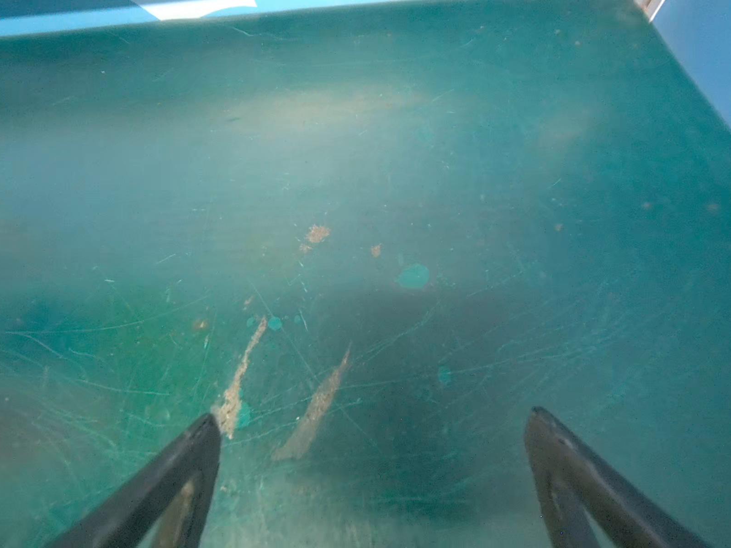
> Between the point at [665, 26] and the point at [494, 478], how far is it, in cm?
I get 41.3 centimeters.
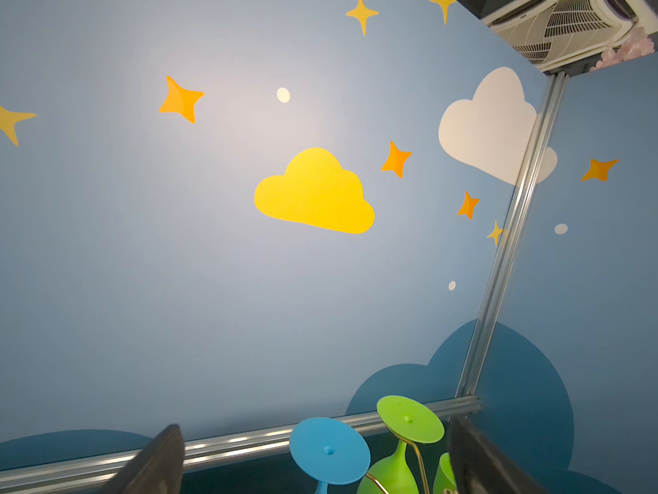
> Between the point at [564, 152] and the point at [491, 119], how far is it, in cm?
I get 21.2 centimeters.
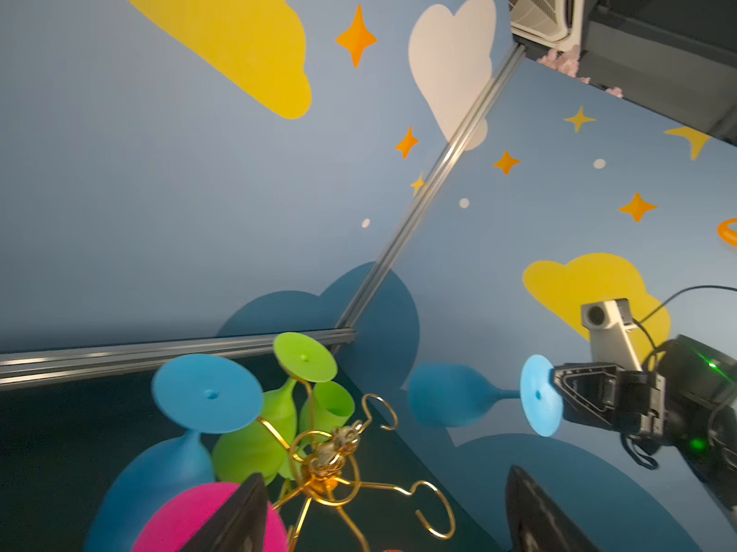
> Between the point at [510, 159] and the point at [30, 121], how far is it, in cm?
I get 84.2 centimeters.
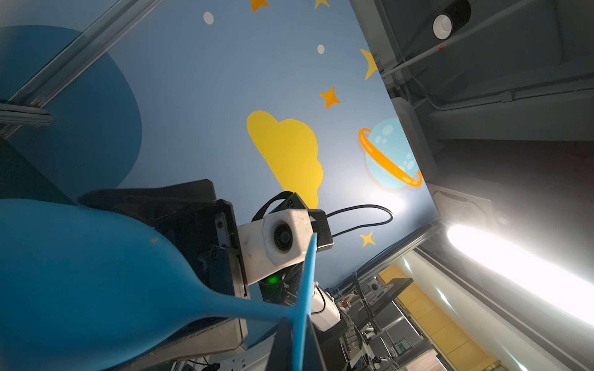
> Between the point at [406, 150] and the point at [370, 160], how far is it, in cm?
I get 13.6 centimeters.
